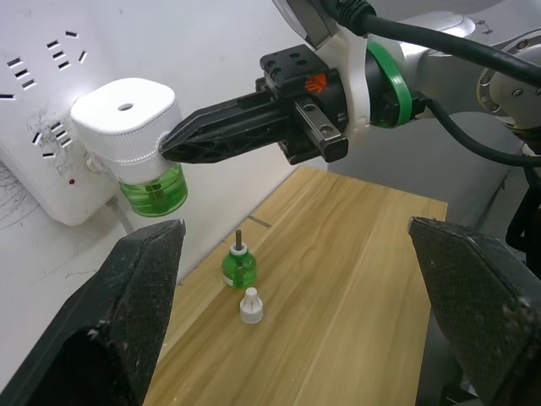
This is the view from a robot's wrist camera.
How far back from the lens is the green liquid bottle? 8 in.
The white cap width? 1 in.
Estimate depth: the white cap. 15 in.
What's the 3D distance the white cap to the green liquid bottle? 9 in.
